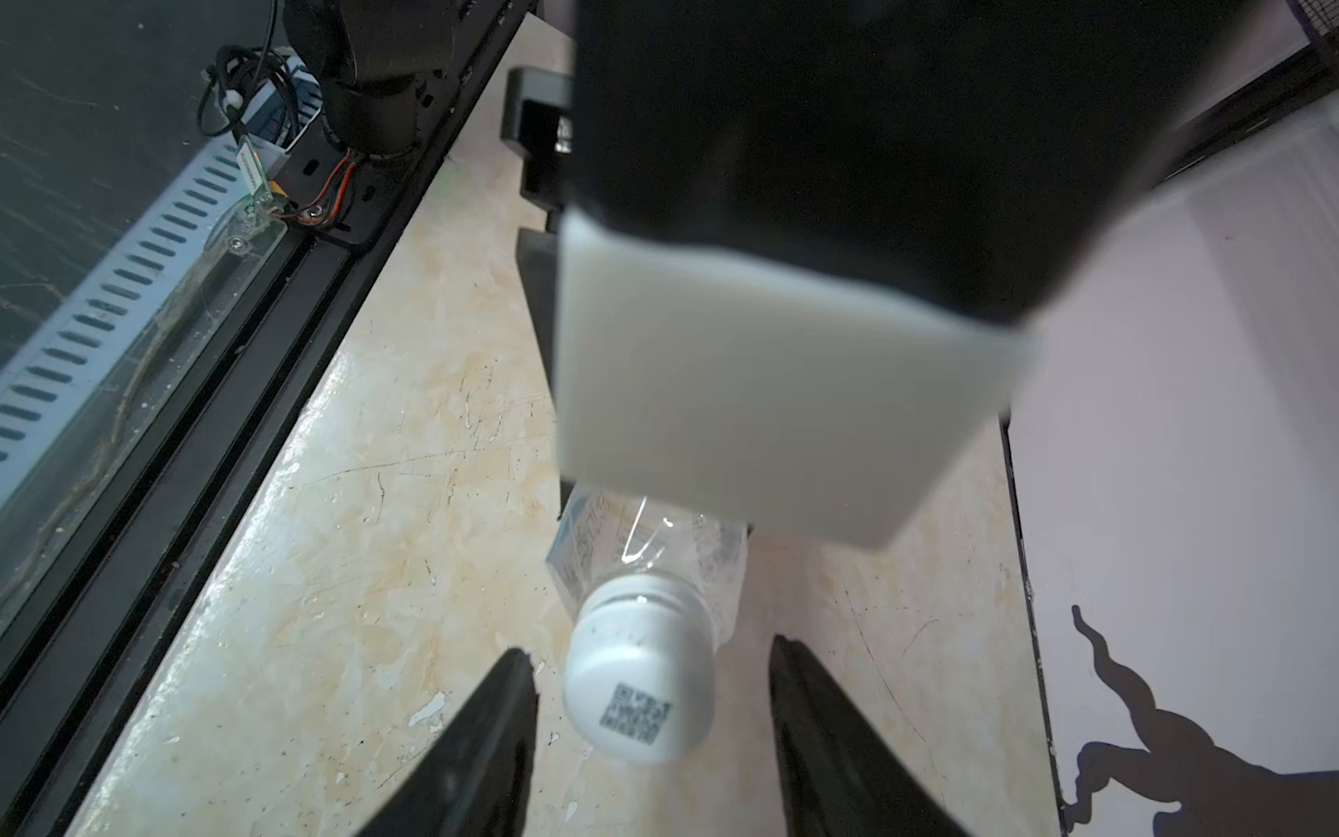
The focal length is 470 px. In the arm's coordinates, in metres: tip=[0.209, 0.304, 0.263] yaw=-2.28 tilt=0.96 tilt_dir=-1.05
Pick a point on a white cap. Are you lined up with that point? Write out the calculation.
White cap: pixel (639, 688)
Where the gripper would land if it went straight down: (656, 670)
Gap right in the image ≈ -0.004 m
Gap up in the image ≈ -0.002 m
Image right, in the arm's axes = (cos(yaw), sin(yaw)) = (cos(-2.28), sin(-2.28)) = (-0.651, -0.759)
Image up, in the arm's axes = (-sin(yaw), cos(yaw)) = (0.759, -0.651)
Move = gap right · image right + gap up · image up = -0.004 · (-0.651, -0.759) + (-0.002) · (0.759, -0.651) = (0.001, 0.004) m
New position = tip + move = (0.209, 0.304) + (0.001, 0.004) = (0.210, 0.308) m
Length of the move = √(0.001² + 0.004²) = 0.004 m
Lined up (within 0.02 m)? 0.004 < 0.02, so yes
